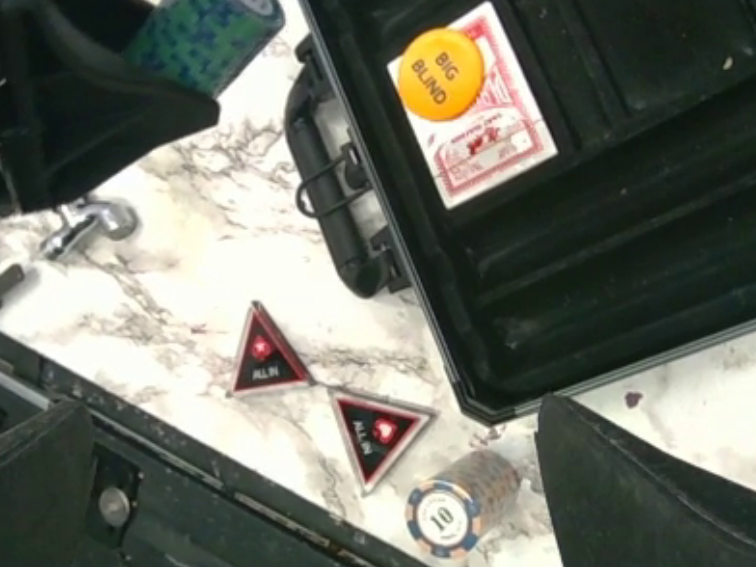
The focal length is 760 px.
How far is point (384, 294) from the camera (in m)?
0.461
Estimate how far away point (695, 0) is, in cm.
36.1
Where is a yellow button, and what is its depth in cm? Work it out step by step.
Position in the image: (442, 62)
Opposite edges: (440, 29), (440, 120)
Span in the image = 120 − 29 = 91 px
True span ≈ 4.8 cm
Distance = focal length × true span / span in the image = 760 × 4.8 / 91 = 40.1 cm
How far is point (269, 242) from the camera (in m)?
0.502
